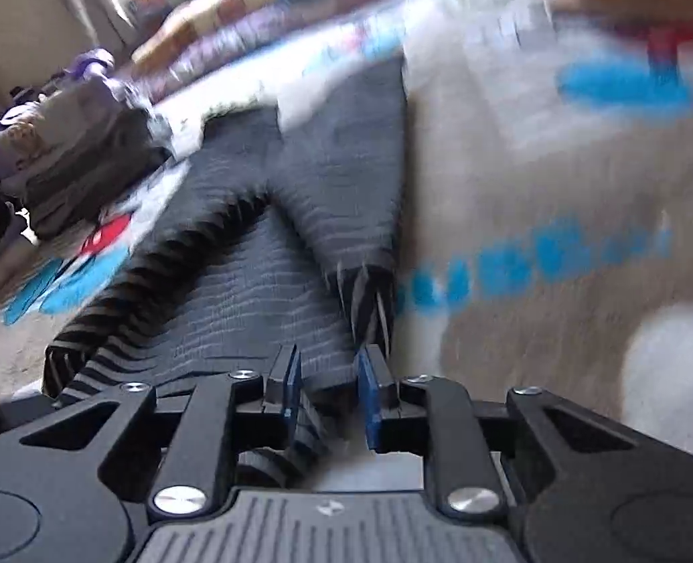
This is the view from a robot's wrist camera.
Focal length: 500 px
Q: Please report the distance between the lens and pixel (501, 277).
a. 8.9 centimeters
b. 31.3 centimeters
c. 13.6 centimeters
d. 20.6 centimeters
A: d
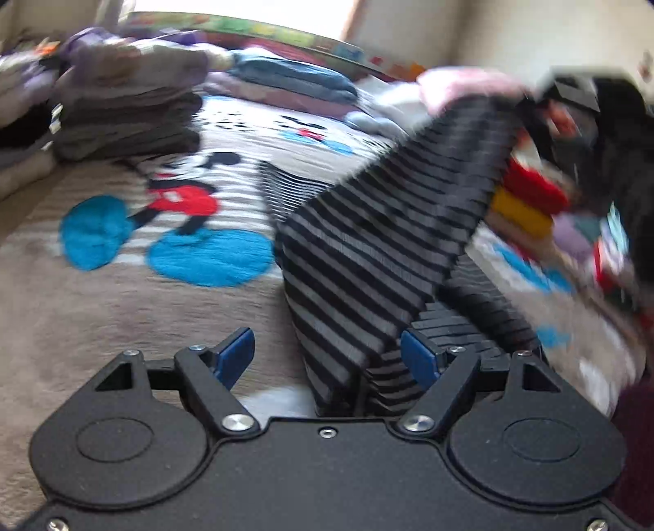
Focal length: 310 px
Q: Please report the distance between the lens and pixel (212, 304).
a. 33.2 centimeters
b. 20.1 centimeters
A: b
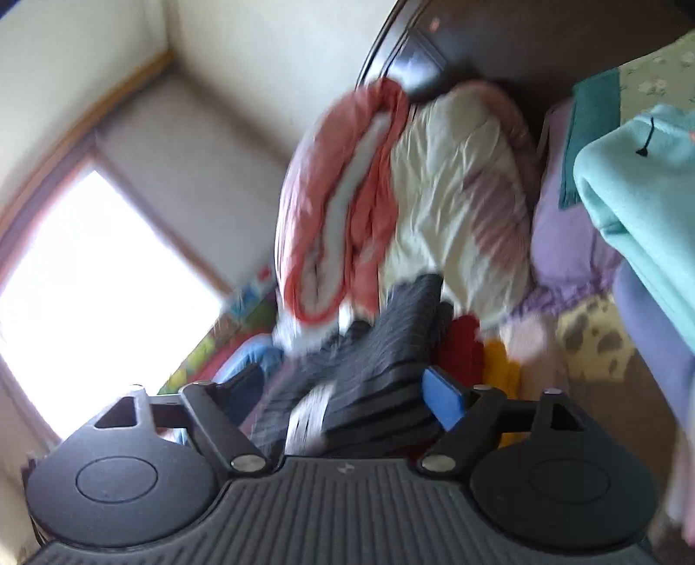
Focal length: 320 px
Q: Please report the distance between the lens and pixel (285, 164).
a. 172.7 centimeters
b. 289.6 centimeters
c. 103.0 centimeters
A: a
